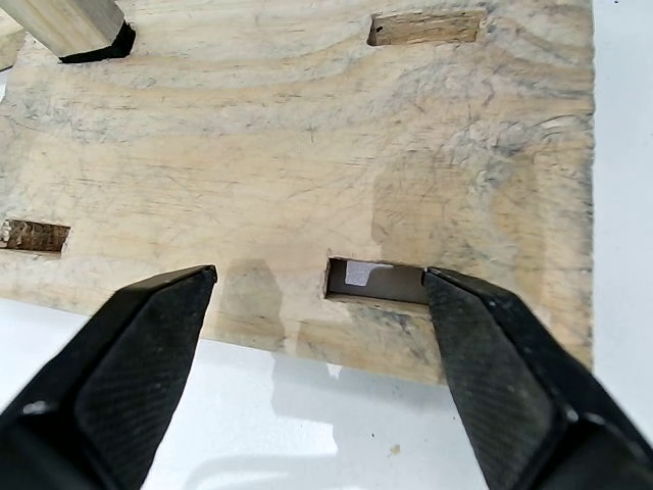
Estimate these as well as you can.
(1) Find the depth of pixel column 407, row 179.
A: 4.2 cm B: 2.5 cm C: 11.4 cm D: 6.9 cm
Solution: C: 11.4 cm
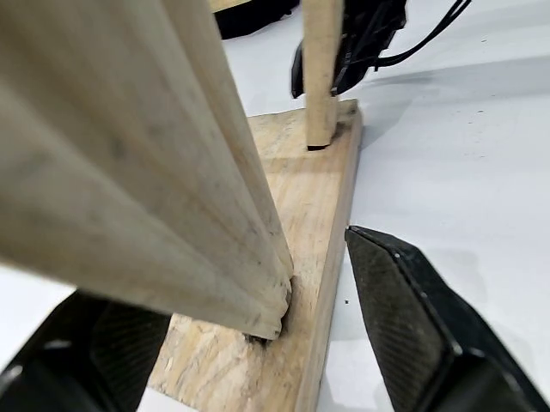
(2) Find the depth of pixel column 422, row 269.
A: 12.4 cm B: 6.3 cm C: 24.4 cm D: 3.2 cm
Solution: B: 6.3 cm
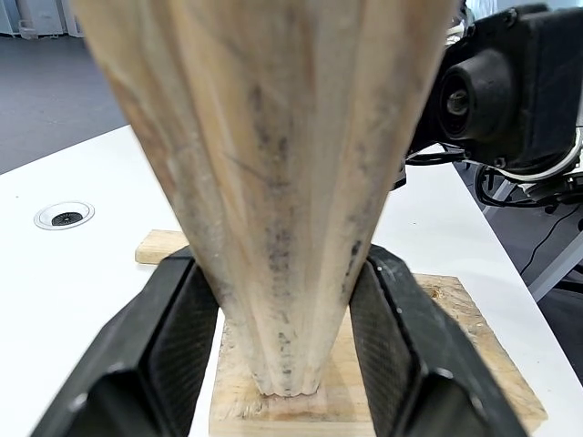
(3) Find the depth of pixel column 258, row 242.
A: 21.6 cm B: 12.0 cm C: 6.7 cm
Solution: C: 6.7 cm
